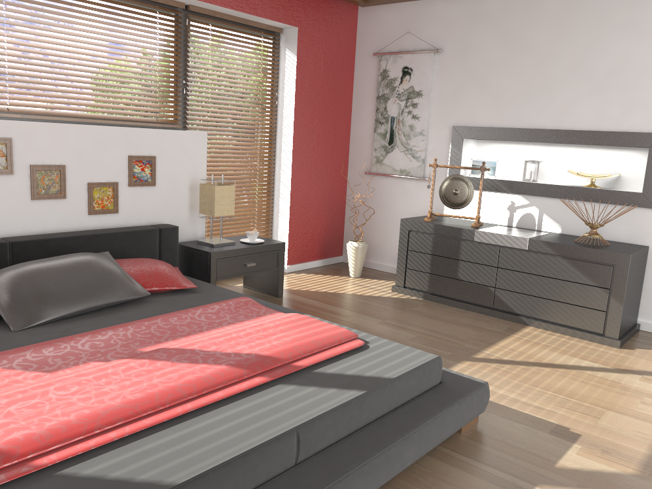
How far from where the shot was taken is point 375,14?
5.28m

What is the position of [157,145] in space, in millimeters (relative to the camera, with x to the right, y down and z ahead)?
(-1130, -663, 3887)

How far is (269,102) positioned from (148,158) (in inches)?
58.5

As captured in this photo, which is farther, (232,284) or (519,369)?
(232,284)

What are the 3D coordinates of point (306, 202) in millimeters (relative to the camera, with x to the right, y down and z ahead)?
(-178, -383, 5272)

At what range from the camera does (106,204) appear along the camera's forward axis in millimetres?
3674

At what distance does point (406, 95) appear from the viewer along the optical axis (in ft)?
16.8

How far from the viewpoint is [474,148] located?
502 centimetres

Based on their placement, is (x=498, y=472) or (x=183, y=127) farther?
(x=183, y=127)

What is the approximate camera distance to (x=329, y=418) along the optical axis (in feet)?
6.33

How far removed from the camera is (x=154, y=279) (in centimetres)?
317

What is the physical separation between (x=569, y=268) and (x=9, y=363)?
3.28 m

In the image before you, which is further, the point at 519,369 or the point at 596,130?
the point at 596,130

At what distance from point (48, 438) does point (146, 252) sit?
2.25 meters

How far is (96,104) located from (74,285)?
156 centimetres

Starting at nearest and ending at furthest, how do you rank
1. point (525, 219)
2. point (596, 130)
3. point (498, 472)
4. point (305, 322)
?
point (498, 472) < point (305, 322) < point (596, 130) < point (525, 219)

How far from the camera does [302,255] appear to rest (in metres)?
5.35

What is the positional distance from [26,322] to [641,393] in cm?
301

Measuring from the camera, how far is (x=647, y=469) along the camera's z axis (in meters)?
2.27

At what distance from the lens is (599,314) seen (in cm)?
375

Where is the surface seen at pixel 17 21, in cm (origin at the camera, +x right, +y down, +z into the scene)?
(-182, -132, 343)

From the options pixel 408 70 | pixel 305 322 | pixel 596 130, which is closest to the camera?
pixel 305 322

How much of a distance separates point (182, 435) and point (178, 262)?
2.45 metres
